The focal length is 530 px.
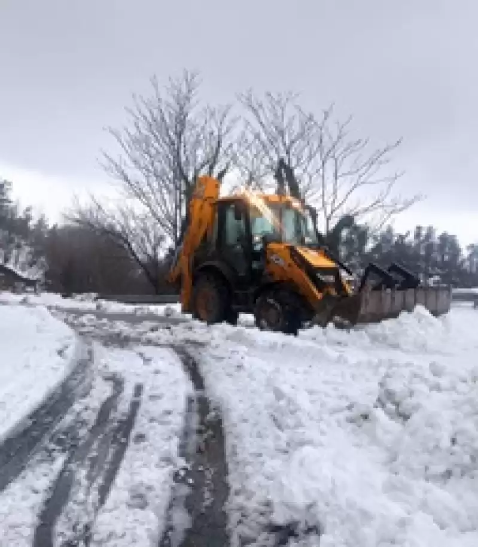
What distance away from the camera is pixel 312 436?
12.2 ft

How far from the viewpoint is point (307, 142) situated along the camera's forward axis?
20.8m

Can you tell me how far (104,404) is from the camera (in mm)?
4734

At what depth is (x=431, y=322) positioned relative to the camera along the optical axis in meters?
7.97

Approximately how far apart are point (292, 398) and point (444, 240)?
193 ft

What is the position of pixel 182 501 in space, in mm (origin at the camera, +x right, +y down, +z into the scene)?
(-323, 1297, 3010)

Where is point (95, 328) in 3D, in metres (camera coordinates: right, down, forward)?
(-2.59, 0.99, 9.55)

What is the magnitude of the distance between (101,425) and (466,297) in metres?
12.4

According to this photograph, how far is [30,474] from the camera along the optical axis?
129 inches

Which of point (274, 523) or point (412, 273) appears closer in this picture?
point (274, 523)

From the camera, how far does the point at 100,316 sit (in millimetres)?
11594

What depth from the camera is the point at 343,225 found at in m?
20.3

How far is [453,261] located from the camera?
164ft

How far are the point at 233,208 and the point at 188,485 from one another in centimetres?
708

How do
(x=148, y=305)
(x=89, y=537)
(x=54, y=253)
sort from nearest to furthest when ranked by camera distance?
(x=89, y=537)
(x=148, y=305)
(x=54, y=253)

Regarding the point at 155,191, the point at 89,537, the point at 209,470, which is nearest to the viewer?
the point at 89,537

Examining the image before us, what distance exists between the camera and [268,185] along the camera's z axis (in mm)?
21531

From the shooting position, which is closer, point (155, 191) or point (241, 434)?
point (241, 434)

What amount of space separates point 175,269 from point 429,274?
549 inches

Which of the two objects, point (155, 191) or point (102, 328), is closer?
point (102, 328)

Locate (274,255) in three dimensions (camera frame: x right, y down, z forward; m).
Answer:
(0.60, -0.30, 9.04)

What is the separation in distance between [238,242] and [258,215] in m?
0.63

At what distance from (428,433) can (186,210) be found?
60.2 feet
